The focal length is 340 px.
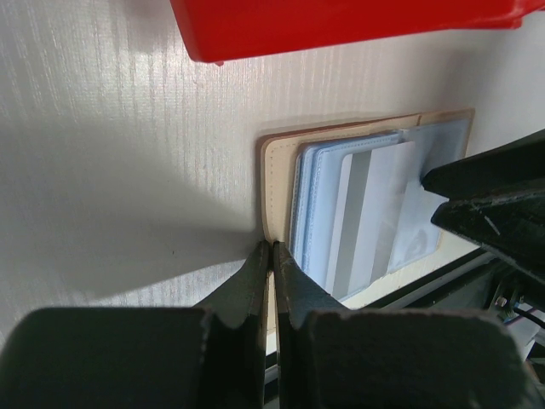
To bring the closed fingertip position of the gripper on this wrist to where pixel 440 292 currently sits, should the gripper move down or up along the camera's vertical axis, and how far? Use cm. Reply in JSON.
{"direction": "down", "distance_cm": 5.9}

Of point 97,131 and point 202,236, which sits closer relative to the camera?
point 97,131

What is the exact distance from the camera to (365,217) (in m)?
0.178

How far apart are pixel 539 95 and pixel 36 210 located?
31.9 centimetres

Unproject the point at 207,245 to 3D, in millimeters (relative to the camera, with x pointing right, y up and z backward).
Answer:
(-26, -16, -137)

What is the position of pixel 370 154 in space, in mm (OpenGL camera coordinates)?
(47, 25, -159)

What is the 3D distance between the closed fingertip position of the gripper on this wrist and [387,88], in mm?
93

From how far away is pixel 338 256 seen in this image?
0.578ft

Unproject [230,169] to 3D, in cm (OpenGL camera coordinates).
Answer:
(-1.6, 1.4, -12.9)

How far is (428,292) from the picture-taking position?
0.287 m

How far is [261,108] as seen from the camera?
126 millimetres

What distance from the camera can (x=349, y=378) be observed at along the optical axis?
29 mm

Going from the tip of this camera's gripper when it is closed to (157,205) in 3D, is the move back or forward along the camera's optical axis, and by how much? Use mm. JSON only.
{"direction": "back", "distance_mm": 31}

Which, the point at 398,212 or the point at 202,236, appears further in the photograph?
the point at 398,212

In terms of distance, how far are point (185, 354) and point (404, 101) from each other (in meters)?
0.167

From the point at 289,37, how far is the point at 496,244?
0.490ft

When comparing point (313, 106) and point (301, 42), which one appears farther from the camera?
point (313, 106)

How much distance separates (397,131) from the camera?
165 millimetres

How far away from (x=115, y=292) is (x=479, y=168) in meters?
0.191

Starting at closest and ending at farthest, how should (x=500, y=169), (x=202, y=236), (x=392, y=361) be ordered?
(x=392, y=361)
(x=202, y=236)
(x=500, y=169)

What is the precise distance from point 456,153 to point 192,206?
0.170 meters

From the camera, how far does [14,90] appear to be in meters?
0.084

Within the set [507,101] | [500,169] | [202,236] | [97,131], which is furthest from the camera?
[507,101]

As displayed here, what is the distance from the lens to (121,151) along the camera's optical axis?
4.11 inches

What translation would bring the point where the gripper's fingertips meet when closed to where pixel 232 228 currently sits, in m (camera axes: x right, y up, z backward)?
(-0.015, 0.008, 0.008)

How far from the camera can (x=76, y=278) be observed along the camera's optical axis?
113 millimetres

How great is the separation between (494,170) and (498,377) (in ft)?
0.612
